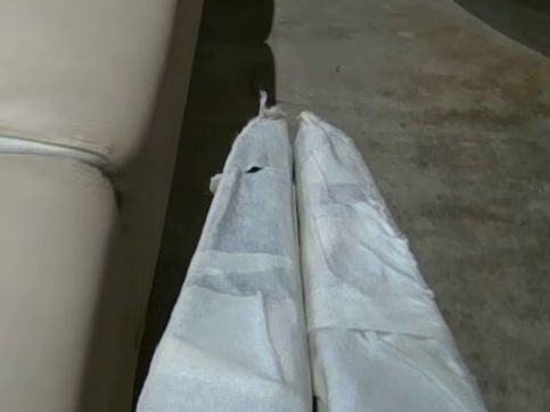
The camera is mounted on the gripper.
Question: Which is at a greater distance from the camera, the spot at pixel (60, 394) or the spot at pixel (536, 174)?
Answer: The spot at pixel (536, 174).

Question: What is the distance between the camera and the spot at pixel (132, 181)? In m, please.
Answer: 0.503m.

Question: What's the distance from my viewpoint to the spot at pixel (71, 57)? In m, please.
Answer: 0.534m.

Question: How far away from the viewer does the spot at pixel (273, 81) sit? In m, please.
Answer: 1.206m.

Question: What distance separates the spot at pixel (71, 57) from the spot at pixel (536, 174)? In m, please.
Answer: 0.773m.

